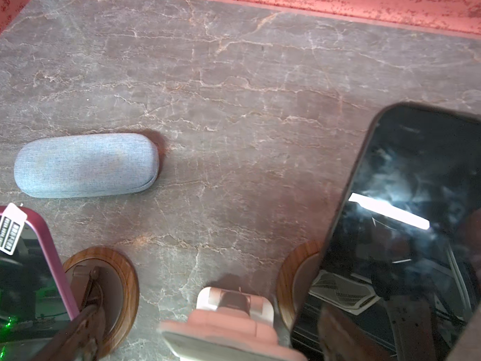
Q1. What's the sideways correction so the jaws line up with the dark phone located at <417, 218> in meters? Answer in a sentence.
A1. Relative to the jaws, the side-to-side position of the dark phone located at <417, 218> is 0.11 m to the right.

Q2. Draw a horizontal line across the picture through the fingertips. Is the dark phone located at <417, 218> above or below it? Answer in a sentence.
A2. The dark phone located at <417, 218> appears above the fingertips in the picture.

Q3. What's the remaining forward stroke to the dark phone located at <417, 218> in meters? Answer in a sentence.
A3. Ignoring sideways offset, the dark phone located at <417, 218> is ahead of the fingertips along the gripper's pointing direction by 0.03 m.

